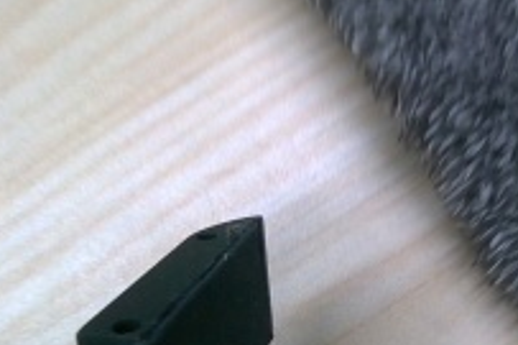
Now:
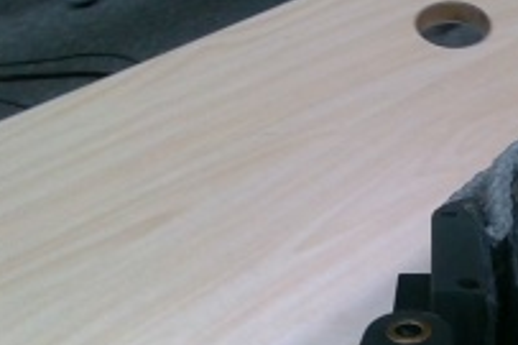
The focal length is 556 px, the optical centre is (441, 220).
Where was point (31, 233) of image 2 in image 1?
out of view
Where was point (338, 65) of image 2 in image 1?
out of view
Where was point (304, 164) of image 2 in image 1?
out of view
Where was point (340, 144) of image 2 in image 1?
out of view
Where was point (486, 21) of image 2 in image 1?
out of view
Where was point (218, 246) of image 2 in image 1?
out of view
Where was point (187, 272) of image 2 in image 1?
out of view
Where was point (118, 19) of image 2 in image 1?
out of view
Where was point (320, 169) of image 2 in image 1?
out of view
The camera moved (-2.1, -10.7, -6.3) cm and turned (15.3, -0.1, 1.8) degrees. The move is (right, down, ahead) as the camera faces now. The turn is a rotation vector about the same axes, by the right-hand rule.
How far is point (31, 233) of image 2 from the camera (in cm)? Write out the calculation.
In image 1: out of view, so can't triangulate
Estimated depth ≈ 26.0 cm
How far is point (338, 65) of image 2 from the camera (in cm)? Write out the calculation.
In image 1: out of view, so can't triangulate
Estimated depth ≈ 33.7 cm
